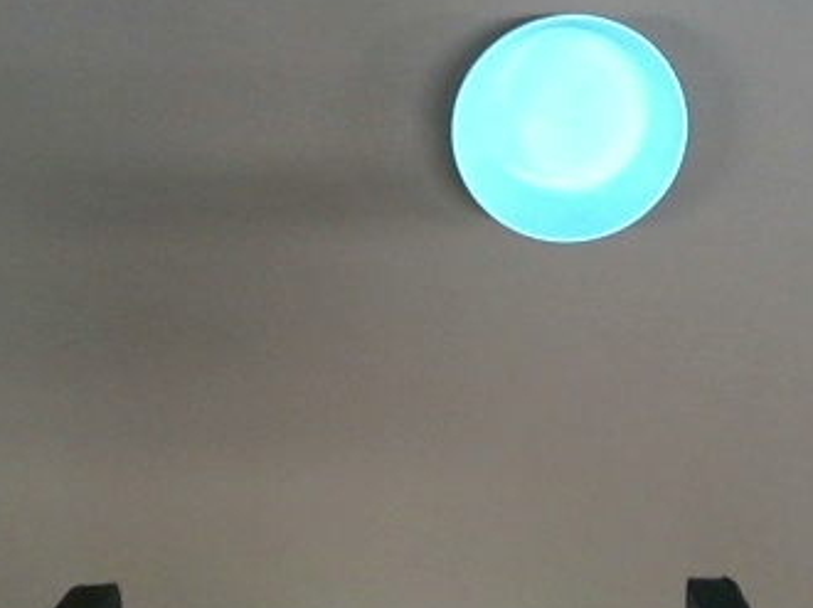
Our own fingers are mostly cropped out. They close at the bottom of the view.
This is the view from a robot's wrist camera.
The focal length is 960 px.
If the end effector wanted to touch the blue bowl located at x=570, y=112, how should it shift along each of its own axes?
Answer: Right by 6.9 cm; up by 9.3 cm; forward by 36.7 cm.
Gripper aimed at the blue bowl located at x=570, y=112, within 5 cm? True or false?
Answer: False.
